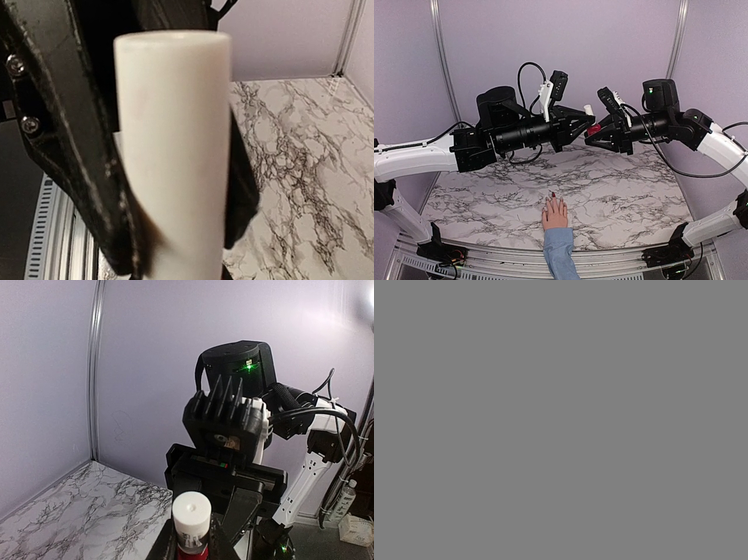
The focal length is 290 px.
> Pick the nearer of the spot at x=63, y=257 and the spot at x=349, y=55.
That's the spot at x=63, y=257.
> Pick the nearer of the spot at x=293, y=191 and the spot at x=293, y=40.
That's the spot at x=293, y=191.
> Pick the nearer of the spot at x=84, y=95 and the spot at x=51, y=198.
That's the spot at x=84, y=95.
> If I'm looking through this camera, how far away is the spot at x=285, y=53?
That's 82.3 centimeters.
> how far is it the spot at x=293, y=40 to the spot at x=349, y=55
Close to 21.4 centimeters.
